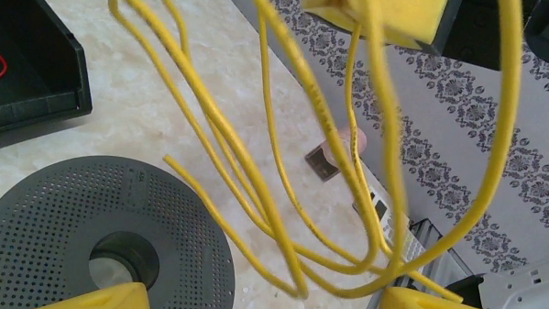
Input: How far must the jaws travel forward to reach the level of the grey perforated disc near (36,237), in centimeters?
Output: 13.7 cm
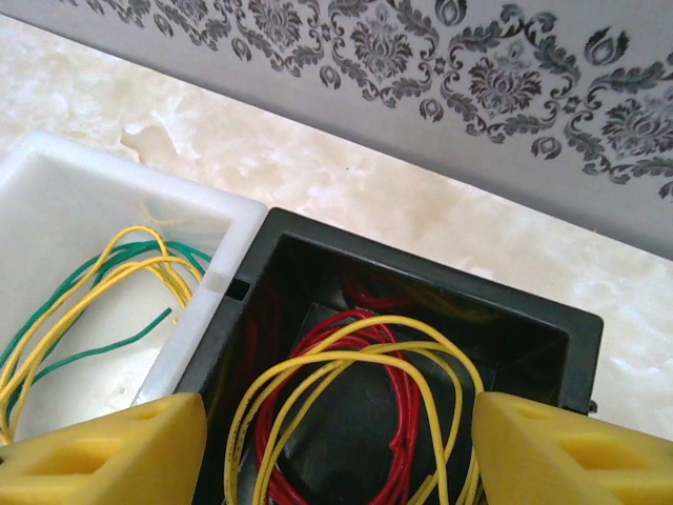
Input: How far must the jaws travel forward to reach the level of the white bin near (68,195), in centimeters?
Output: 11.2 cm
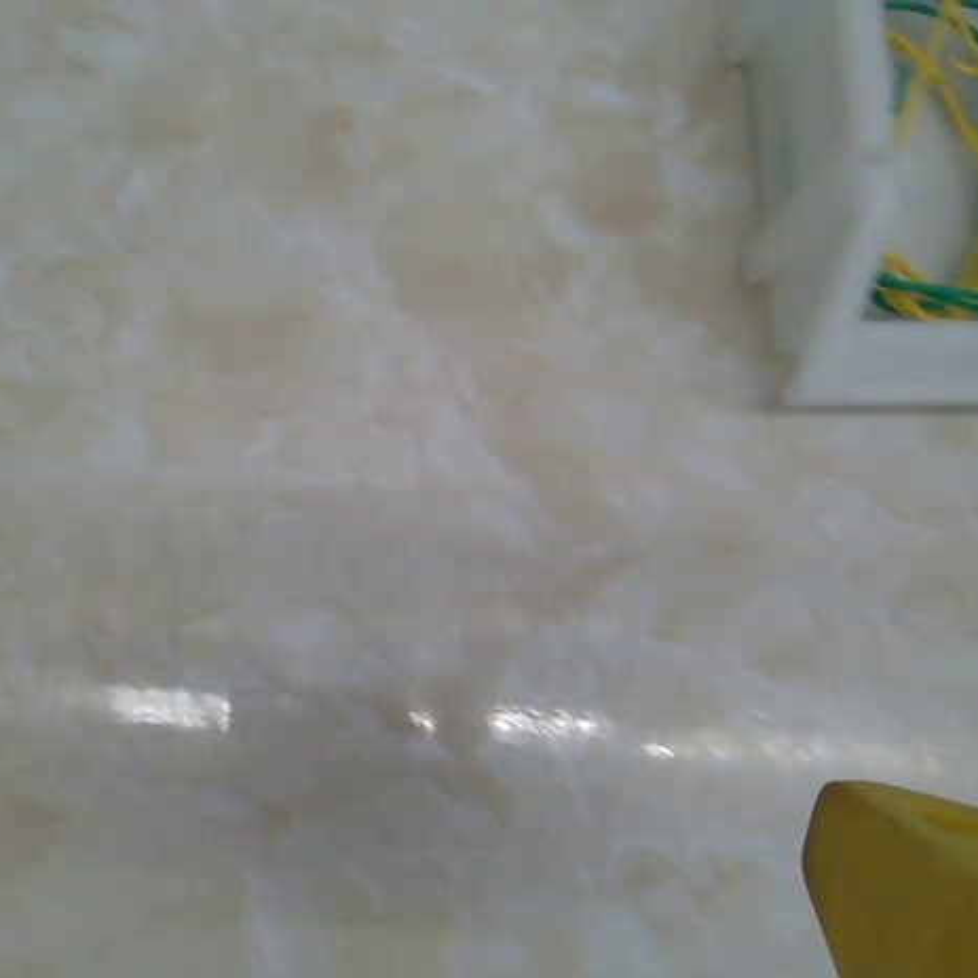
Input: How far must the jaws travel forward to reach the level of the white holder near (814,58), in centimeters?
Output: 23.3 cm
